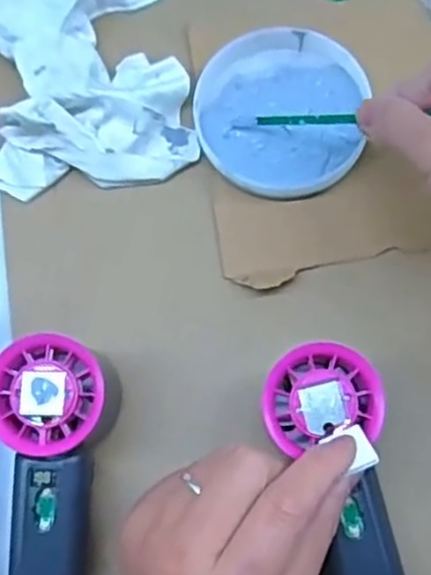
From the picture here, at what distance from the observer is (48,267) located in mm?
410

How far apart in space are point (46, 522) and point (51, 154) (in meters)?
0.205

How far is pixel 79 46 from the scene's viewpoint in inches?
16.96

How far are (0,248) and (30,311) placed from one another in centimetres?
4.2

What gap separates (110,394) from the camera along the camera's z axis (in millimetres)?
371

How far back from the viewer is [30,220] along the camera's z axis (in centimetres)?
41.3

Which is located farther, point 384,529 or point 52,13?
point 52,13

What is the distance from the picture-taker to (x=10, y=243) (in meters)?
0.412

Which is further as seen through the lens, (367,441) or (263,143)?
(263,143)

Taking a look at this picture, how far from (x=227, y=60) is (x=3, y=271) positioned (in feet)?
0.586

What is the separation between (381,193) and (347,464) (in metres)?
0.167

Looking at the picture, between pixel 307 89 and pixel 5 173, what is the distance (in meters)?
0.184

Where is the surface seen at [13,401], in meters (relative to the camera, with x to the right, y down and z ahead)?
(-0.095, 0.054, 0.337)

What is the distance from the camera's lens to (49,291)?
16.06 inches

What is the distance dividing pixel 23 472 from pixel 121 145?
18.8cm

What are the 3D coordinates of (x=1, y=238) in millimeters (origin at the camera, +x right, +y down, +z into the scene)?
(-123, -28, 415)

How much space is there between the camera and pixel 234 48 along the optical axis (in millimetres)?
420

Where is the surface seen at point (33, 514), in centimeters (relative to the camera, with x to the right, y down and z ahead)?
(-8.7, 10.8, 33.6)

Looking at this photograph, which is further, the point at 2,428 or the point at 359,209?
the point at 359,209

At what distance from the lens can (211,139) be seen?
16.30 inches

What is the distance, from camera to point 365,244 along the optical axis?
400 mm
